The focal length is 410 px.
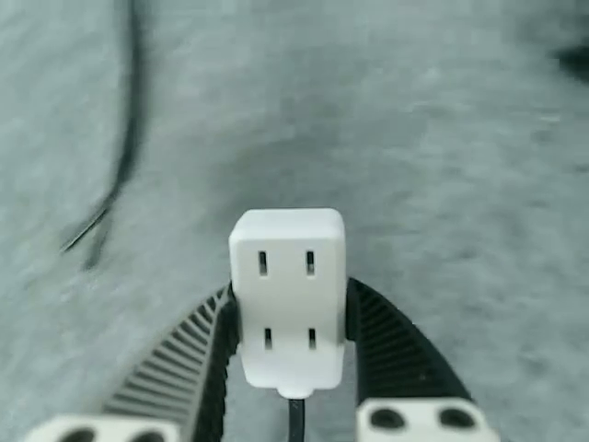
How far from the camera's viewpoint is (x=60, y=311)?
7.74 inches

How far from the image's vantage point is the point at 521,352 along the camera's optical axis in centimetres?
16.7

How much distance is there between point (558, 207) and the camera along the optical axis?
0.166 m

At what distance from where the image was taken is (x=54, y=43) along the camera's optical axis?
0.199m

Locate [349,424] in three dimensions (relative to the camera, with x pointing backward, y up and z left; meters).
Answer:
(-0.177, -0.086, -0.024)

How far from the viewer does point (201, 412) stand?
0.079 metres

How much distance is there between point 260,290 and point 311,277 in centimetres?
1.5

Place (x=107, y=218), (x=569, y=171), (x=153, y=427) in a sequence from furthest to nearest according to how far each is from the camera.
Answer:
1. (x=107, y=218)
2. (x=569, y=171)
3. (x=153, y=427)

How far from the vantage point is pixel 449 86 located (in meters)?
0.173

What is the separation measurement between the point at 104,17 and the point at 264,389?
0.187 m

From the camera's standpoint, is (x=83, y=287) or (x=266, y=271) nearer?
(x=266, y=271)

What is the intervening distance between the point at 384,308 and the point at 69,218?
6.21 inches

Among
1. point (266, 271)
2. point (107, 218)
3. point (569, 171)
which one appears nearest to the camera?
point (266, 271)

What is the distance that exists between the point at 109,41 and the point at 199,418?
0.182m

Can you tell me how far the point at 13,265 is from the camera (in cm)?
20.1

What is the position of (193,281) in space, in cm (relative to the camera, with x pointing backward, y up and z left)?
(-18.7, -2.7, 4.5)

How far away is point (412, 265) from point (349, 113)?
70 millimetres

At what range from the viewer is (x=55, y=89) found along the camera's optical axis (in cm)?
19.9

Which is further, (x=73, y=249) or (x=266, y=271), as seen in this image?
(x=73, y=249)

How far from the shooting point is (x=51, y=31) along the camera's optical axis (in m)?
0.200

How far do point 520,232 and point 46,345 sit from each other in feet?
0.714

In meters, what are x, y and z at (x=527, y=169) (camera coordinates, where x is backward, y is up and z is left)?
(-0.168, 0.021, -0.095)

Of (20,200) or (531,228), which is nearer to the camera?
(531,228)
